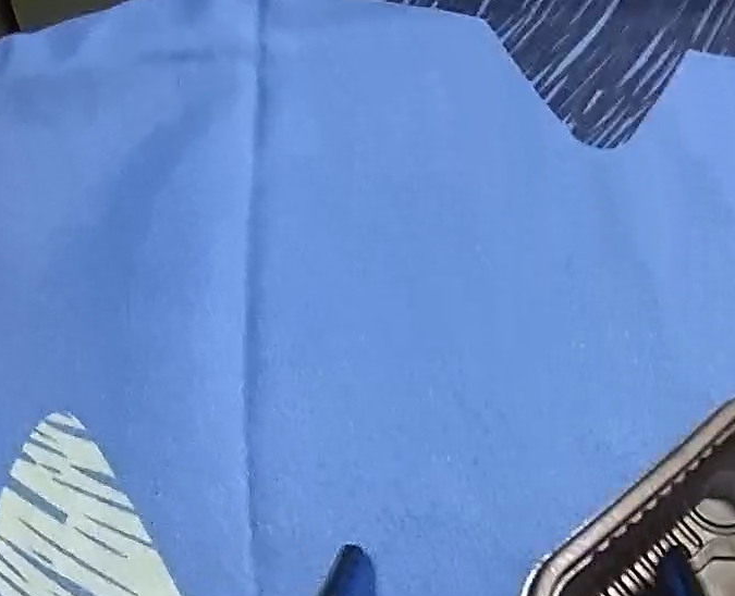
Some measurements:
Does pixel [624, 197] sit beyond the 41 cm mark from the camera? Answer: No.
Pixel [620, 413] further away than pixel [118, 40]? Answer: No.
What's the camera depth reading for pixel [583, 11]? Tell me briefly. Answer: Around 24 cm.
